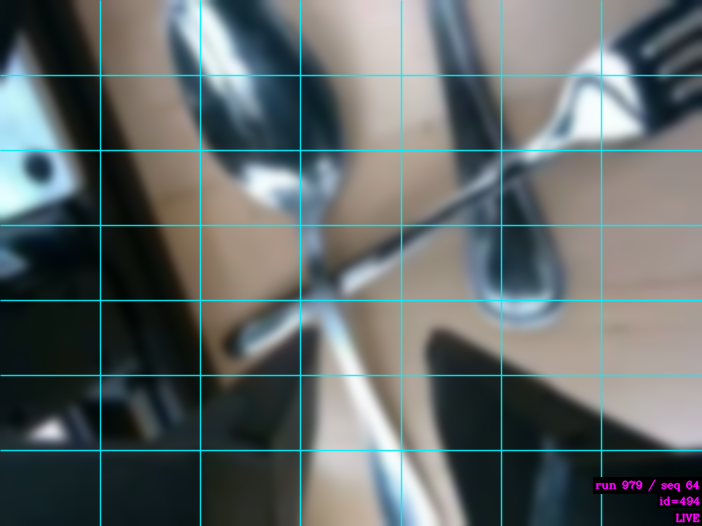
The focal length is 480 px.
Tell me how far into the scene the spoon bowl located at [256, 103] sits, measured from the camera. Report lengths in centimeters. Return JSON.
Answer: {"answer_cm": 11.1}
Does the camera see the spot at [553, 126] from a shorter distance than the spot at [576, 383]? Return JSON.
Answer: {"answer": true}
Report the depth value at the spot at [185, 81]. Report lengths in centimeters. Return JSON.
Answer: {"answer_cm": 11.3}
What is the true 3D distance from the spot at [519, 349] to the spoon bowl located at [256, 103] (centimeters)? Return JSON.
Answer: {"answer_cm": 9.0}
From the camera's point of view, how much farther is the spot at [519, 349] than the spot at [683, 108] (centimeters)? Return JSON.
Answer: {"answer_cm": 3.1}
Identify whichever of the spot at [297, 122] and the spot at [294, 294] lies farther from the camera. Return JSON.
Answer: {"answer": "spot at [294, 294]"}
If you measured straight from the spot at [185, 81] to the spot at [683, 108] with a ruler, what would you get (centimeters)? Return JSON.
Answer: {"answer_cm": 10.6}
